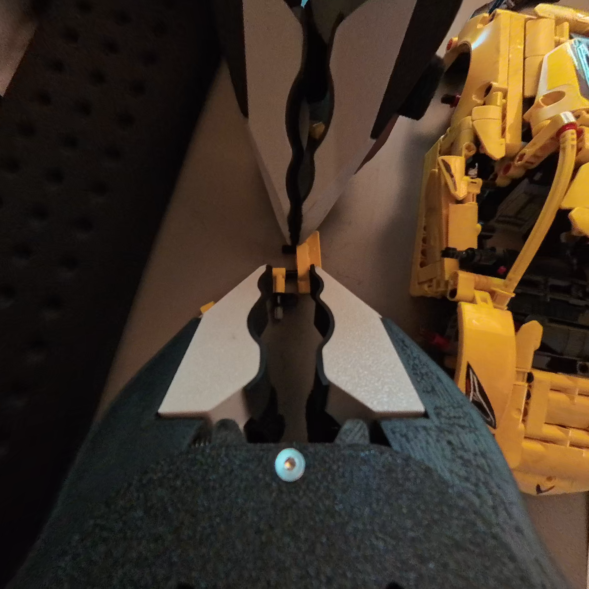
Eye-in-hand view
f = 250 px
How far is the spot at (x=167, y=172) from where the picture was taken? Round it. The spot at (x=167, y=172) sits about 6 in away.
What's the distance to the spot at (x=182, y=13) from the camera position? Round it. About 6 in from the camera.
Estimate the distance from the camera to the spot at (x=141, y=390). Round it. 3 in or so.
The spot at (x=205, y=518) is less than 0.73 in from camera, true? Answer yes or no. No
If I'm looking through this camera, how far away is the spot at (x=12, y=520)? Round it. The spot at (x=12, y=520) sits about 4 in away.
